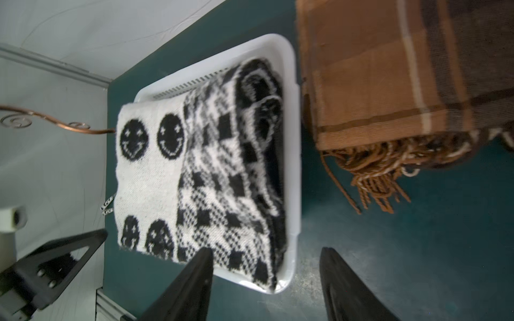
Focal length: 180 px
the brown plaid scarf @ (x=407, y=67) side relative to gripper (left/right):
right
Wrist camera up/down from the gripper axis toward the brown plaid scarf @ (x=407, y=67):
up
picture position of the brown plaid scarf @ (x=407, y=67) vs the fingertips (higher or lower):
higher
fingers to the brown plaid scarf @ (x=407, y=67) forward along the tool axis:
15.3 centimeters
